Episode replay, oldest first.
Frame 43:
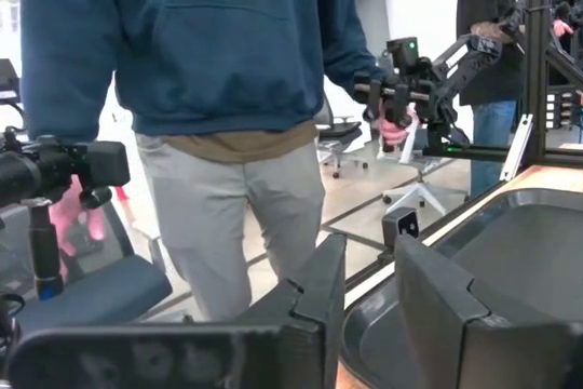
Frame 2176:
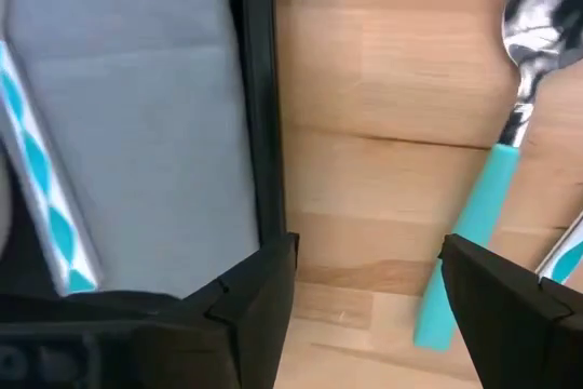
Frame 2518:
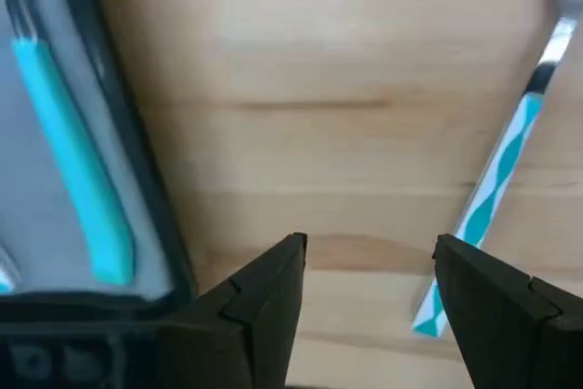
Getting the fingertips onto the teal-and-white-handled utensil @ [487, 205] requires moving 48 mm right, 1 mm up and 37 mm forward.
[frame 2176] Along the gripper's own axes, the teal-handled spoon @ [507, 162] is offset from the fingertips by 55 mm right, 18 mm up and 40 mm forward.
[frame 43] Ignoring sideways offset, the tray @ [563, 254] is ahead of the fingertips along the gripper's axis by 266 mm.
